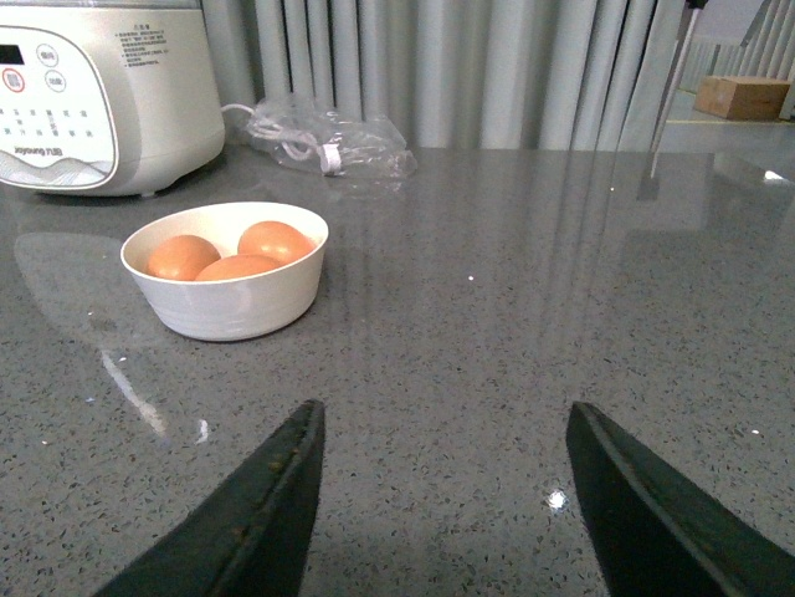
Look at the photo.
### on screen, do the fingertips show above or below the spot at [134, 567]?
Above

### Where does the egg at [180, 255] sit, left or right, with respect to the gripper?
Left

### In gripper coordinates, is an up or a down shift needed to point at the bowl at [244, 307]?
Down

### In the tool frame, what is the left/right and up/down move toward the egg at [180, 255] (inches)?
Left 5 inches, down 2 inches

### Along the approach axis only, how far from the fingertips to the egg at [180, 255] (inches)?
7 inches

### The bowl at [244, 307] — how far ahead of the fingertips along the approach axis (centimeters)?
15 centimeters

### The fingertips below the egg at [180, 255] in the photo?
Yes

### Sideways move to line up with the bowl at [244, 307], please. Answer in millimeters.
Left 91 millimeters

